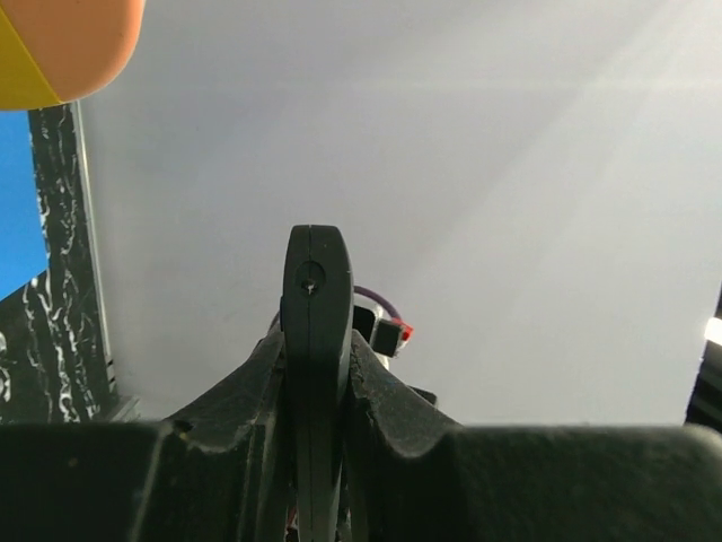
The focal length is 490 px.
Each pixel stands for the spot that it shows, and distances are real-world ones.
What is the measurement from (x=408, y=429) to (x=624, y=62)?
2.631 feet

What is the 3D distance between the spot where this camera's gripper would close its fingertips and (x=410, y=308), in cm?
64.1

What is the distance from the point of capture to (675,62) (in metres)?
0.716

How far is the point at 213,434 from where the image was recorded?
6.8cm

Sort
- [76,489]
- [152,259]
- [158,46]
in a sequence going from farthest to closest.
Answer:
1. [152,259]
2. [158,46]
3. [76,489]

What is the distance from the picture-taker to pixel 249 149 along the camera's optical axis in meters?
0.729

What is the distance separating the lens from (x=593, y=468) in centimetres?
3.3

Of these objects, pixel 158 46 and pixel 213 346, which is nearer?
pixel 158 46

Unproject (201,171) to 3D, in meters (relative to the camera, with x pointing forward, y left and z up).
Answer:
(0.733, 0.245, 0.153)

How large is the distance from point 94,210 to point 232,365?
333mm

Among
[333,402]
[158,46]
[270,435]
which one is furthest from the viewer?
[158,46]

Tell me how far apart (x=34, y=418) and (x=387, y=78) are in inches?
25.24

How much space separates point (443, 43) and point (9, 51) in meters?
0.577

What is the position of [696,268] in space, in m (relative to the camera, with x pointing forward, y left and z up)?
(0.775, -0.510, 0.004)

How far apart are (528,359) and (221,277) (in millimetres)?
512

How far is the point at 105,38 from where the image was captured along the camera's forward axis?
0.896 feet

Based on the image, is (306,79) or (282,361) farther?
(306,79)

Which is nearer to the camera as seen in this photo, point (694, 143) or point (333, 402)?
point (333, 402)

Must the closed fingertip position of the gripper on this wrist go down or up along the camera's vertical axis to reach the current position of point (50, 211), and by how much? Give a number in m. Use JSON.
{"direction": "up", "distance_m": 0.093}

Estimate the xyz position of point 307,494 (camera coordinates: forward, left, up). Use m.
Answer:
(0.109, 0.012, -0.050)

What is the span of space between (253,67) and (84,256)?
0.367 m

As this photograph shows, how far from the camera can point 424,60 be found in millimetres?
710

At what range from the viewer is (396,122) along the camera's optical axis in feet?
2.382

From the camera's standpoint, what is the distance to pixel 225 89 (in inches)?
28.02

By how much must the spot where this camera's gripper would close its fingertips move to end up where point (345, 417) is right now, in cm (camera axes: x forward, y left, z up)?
(-4.5, -1.0, -1.2)

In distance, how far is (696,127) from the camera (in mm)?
734

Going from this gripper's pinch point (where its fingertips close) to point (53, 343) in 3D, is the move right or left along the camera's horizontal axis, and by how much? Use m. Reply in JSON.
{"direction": "left", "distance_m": 0.371}
